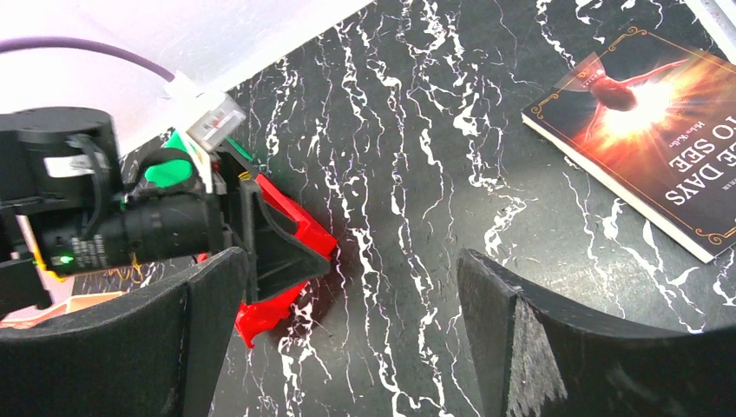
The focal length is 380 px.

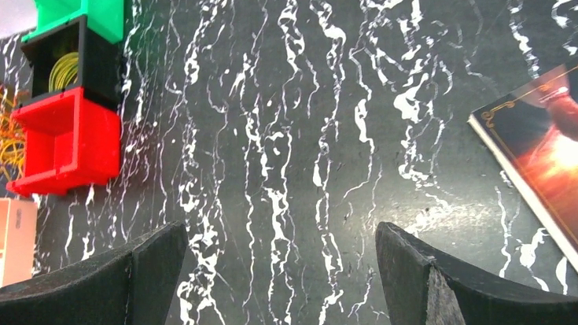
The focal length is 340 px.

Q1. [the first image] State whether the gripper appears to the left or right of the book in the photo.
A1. left

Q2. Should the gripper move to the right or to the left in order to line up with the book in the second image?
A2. right

